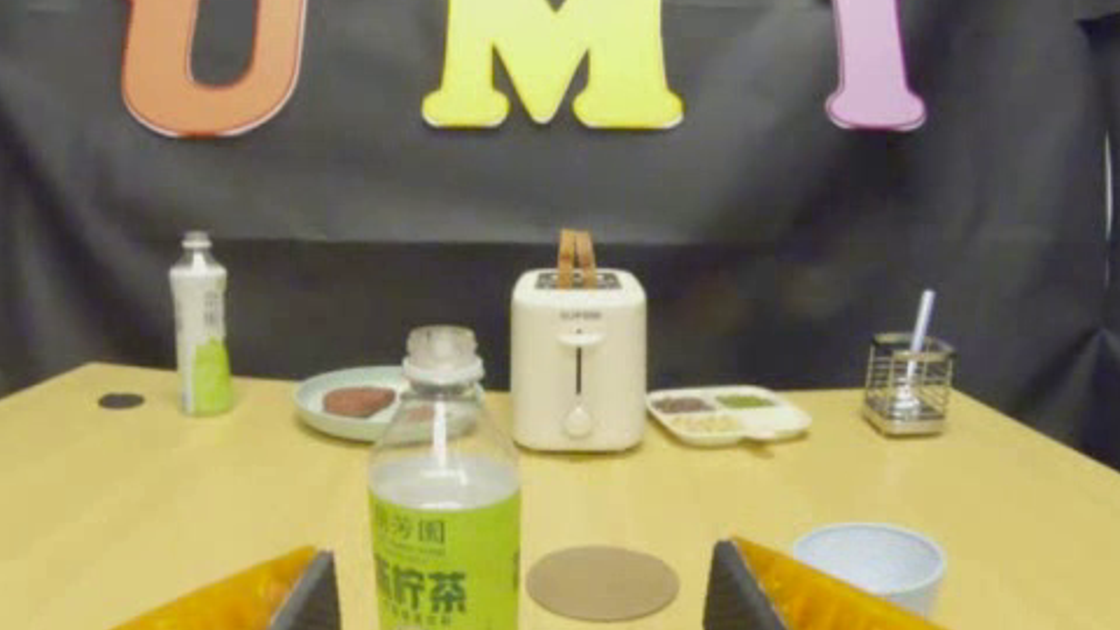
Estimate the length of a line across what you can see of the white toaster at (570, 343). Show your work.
Actual span ≈ 12.2 cm
Edges: (512, 343), (647, 343)
Span in pixels = 647 - 512 = 135 px
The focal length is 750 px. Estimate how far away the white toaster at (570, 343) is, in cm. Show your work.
Distance = focal length · actual span / span in pixels = 750 · 12.2 / 135 = 67.8 cm
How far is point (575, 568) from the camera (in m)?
0.433
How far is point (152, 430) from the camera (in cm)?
67.1
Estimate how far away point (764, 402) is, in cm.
77.6
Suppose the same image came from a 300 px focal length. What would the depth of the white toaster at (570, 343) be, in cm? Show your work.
Distance = focal length · actual span / span in pixels = 300 · 12.2 / 135 = 27.1 cm
